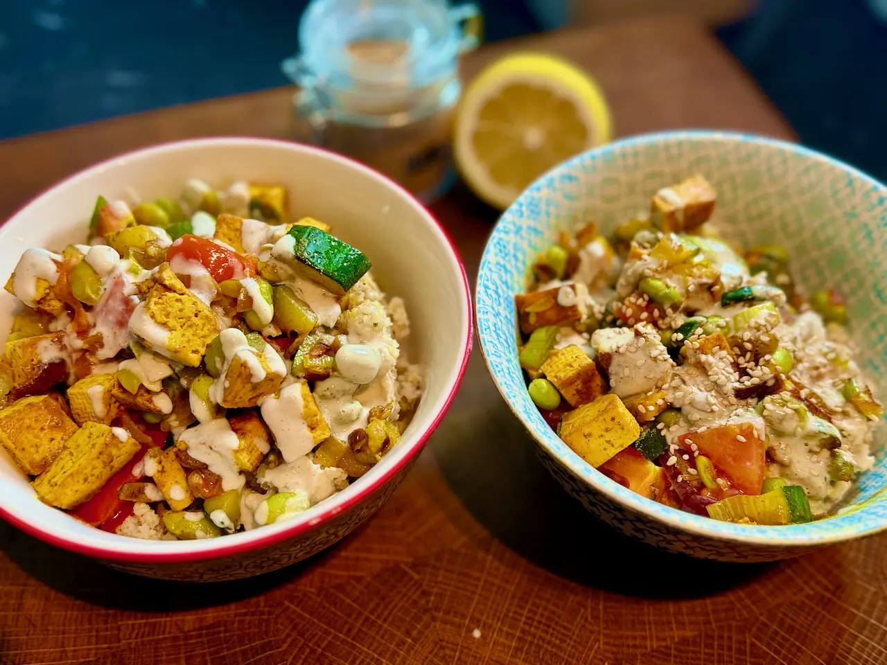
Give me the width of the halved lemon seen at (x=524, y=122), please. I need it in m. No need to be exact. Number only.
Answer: 0.06
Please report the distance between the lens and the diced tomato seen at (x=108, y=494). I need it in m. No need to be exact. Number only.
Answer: 0.28
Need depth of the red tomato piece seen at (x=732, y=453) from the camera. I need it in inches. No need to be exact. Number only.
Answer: 11
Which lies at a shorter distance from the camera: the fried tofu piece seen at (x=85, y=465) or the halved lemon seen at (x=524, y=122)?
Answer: fried tofu piece
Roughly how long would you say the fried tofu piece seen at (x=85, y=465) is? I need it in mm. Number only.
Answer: 29
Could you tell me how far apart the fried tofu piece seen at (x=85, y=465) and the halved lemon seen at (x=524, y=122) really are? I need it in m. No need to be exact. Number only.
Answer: 0.22
